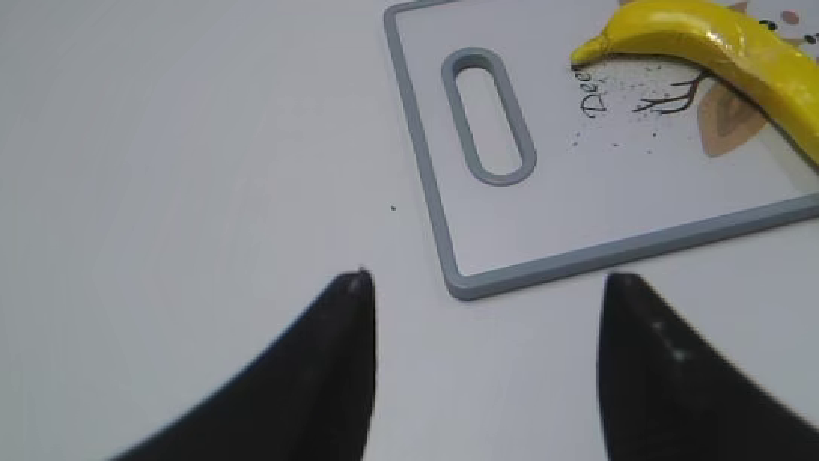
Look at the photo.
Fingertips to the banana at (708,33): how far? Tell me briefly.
roughly 0.359 m
